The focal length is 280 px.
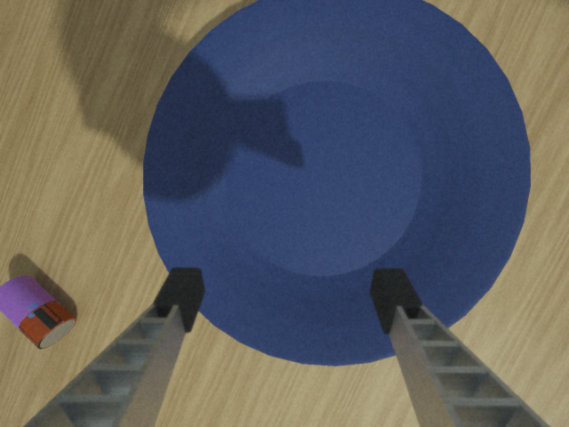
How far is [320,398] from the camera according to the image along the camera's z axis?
189mm

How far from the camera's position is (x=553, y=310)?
0.551 ft

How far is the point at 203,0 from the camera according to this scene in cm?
20.2

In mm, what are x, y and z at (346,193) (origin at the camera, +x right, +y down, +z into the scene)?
(40, -13, 183)

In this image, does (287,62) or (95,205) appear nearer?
(287,62)

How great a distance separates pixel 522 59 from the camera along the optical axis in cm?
17.1

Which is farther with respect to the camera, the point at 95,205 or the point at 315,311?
the point at 95,205

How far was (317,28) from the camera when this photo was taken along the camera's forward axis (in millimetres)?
174

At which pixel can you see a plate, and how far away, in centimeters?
(335, 171), 18.4 centimeters

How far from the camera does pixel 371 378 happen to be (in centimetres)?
18.4

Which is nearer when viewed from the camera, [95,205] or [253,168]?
[253,168]

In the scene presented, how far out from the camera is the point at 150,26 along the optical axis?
0.209 m

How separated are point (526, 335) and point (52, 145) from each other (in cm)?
35.4

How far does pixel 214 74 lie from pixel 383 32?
0.348ft

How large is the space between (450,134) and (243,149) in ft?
0.422

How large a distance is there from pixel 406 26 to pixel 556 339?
0.203m

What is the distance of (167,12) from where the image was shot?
0.678 ft

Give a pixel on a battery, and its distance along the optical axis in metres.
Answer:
[35, 311], 0.197 metres

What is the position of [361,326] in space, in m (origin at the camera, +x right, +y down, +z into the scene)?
(0.046, 0.067, 0.168)
